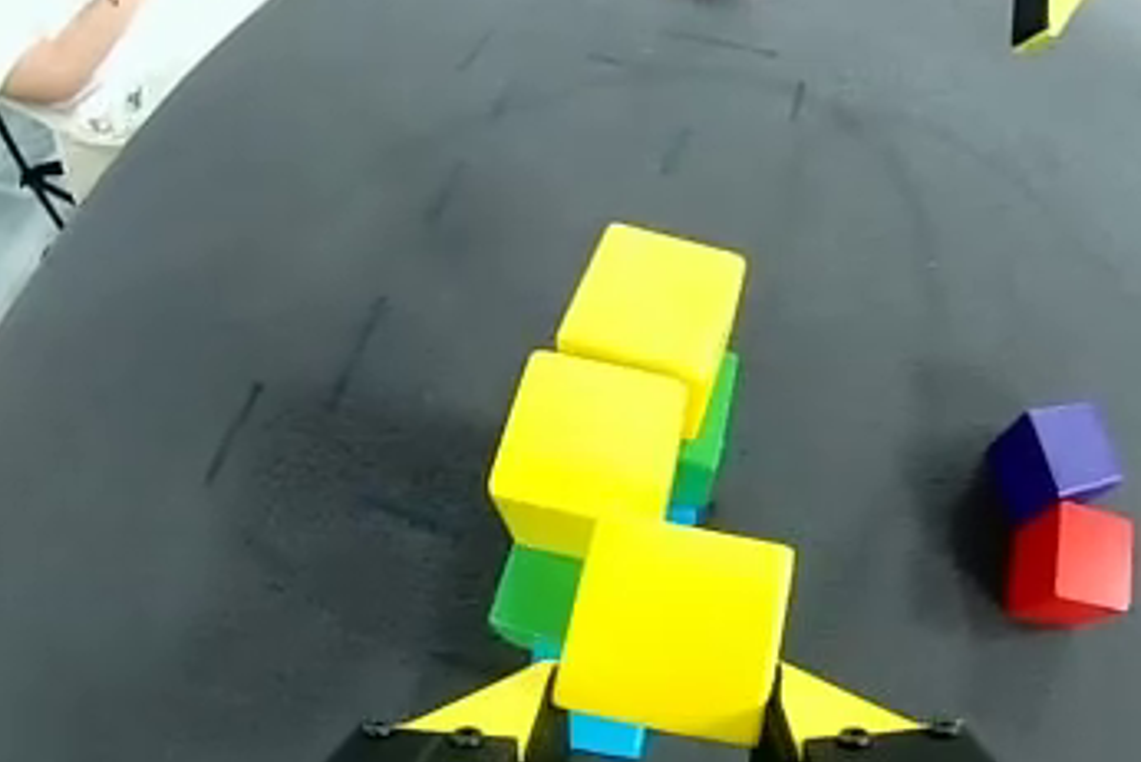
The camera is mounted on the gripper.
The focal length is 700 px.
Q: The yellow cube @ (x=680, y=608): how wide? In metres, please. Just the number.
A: 0.030
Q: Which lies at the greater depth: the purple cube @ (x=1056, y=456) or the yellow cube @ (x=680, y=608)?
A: purple cube
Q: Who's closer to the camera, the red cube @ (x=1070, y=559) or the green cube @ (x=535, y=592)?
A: green cube
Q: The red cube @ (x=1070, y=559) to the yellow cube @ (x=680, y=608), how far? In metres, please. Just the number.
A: 0.142
